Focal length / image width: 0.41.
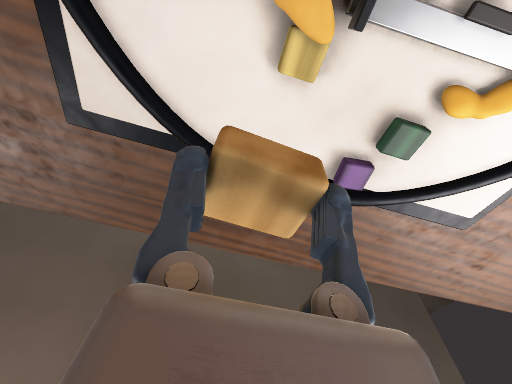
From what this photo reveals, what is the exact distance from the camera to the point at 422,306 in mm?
1679

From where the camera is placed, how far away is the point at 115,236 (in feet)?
4.616

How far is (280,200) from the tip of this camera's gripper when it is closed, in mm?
14

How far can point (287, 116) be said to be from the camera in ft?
1.215

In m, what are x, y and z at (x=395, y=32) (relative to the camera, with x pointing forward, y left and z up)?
(0.293, -0.185, 0.212)

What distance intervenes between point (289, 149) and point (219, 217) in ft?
0.182

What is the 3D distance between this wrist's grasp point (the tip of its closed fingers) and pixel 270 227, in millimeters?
28

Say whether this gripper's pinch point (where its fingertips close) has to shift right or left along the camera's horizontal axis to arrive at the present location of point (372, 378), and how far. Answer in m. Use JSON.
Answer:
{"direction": "right", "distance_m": 0.018}

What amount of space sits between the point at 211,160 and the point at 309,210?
2.32 inches

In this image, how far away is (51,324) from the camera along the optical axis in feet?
3.301

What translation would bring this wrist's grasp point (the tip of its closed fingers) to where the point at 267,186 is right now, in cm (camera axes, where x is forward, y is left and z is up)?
(-1.1, -0.1, -0.3)

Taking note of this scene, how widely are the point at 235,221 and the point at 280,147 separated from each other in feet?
0.163

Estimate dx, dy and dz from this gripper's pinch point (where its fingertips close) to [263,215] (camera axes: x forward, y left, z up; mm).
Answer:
(2, 0, -19)

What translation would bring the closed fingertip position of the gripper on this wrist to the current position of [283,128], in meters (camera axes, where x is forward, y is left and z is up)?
(0.261, -0.044, 0.105)

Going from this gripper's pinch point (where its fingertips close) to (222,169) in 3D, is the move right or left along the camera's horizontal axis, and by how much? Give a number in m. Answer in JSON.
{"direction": "left", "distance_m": 0.021}

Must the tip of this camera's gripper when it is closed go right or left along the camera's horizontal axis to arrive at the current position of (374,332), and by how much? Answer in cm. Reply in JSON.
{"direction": "right", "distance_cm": 2.3}

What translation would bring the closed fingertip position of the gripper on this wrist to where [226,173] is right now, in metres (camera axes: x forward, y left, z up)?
(-0.015, 0.019, 0.004)

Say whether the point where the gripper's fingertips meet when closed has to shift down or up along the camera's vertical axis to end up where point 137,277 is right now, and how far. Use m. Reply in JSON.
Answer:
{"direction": "down", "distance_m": 0.029}

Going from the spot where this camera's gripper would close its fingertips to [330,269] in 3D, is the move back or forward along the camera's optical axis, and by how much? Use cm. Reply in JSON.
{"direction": "back", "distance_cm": 3.6}

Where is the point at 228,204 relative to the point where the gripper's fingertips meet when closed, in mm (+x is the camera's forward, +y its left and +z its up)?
(-2, 19, -12)
